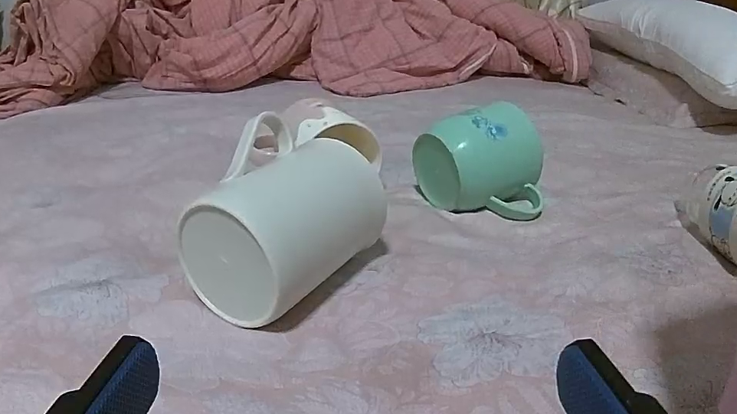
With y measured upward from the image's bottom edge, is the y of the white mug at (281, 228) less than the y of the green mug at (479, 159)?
yes
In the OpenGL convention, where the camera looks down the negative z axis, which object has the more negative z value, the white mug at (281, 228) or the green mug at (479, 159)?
the green mug
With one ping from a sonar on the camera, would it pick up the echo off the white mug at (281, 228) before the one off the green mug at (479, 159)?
yes
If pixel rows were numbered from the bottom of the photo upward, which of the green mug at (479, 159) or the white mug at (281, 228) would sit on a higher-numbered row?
the green mug
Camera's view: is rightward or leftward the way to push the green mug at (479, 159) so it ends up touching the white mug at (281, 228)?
leftward
